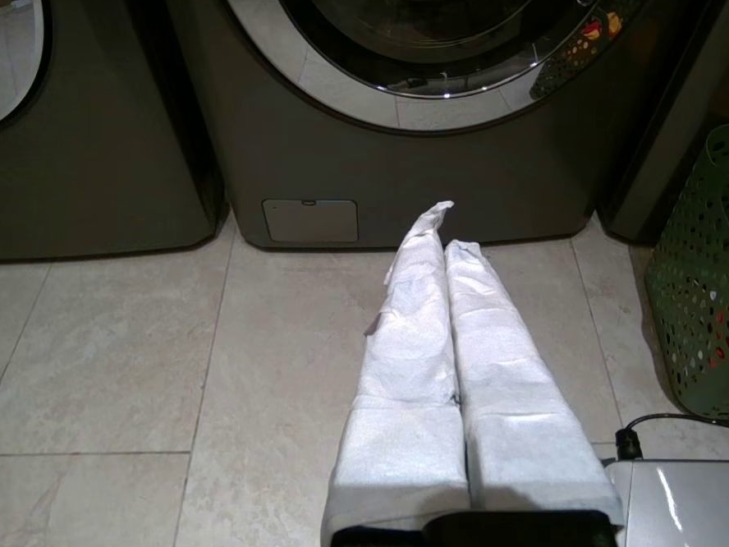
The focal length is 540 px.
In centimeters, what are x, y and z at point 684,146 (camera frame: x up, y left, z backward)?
(21.2, -53.2, -86.0)

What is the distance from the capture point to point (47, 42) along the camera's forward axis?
0.70m

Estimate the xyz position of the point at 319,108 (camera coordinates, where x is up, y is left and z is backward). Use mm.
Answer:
(240, 64, -782)

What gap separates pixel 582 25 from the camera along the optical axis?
68.7 centimetres

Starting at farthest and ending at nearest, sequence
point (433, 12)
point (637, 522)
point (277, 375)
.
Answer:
point (277, 375), point (433, 12), point (637, 522)

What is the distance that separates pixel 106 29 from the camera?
2.309 ft

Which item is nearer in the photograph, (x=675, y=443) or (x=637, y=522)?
(x=637, y=522)

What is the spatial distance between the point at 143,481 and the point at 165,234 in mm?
436

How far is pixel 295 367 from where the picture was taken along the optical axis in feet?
3.07

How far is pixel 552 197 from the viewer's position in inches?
37.94

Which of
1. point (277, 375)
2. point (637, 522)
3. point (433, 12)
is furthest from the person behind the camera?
point (277, 375)

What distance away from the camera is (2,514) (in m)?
0.81

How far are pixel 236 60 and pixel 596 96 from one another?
0.52m

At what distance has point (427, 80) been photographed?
76.0 centimetres

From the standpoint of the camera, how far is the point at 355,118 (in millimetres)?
787

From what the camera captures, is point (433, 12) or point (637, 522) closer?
point (637, 522)

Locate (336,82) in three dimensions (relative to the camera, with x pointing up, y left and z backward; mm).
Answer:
(261, 38, -737)

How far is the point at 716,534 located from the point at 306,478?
544 mm

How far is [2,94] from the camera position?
2.497 ft

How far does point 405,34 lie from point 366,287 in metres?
0.47

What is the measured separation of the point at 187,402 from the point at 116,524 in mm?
200

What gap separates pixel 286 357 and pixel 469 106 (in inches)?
20.33

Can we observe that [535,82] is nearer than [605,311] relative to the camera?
Yes
